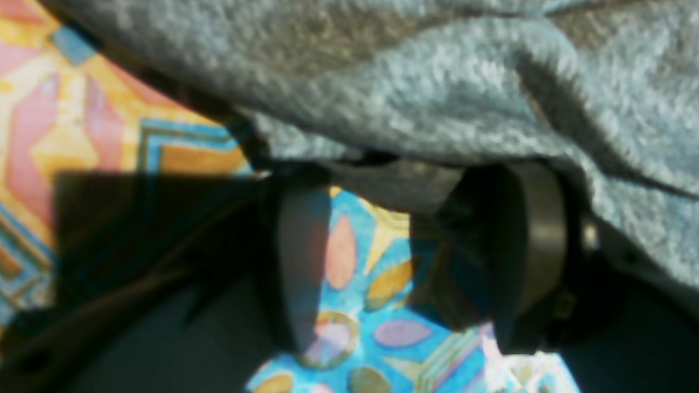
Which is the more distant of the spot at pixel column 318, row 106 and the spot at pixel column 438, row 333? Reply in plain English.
The spot at pixel column 438, row 333 is deeper.
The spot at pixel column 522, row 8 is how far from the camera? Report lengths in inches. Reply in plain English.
Approximately 4.5 inches.
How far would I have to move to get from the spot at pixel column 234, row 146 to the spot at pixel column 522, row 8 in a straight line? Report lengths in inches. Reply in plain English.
Close to 3.1 inches.
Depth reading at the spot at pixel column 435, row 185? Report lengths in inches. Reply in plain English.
It's 4.0 inches away.
